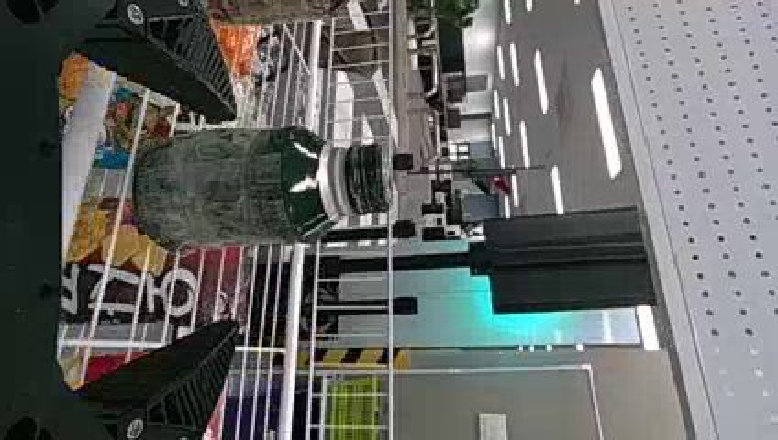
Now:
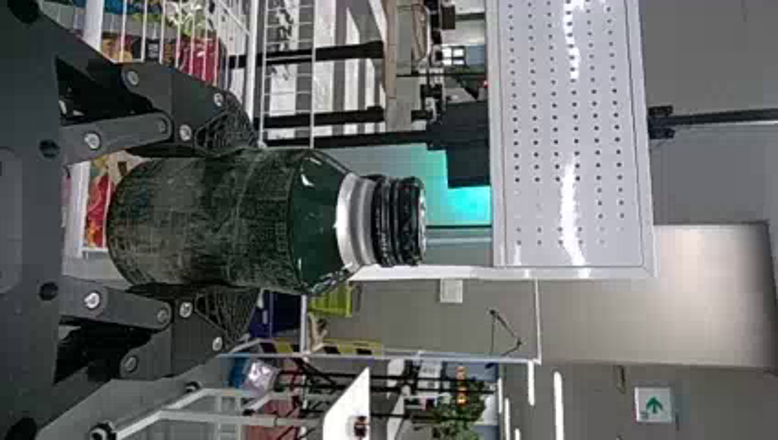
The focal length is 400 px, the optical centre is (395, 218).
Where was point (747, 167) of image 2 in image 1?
out of view
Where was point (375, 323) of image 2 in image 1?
out of view
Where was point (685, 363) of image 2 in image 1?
out of view
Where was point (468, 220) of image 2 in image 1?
[508, 340]
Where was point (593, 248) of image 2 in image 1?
out of view
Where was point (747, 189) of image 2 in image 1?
out of view
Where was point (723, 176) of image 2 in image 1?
out of view
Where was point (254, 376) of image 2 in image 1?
out of view
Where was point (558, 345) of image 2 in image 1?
out of view
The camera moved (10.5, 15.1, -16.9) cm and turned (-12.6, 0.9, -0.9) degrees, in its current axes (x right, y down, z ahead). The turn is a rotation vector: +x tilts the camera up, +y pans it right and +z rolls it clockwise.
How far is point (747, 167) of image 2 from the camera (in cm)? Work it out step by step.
Match in image 1: out of view, so can't triangulate
Estimated depth ≈ 202.0 cm
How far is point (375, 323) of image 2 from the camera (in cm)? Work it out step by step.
Match in image 1: out of view, so can't triangulate
Estimated depth ≈ 213.6 cm
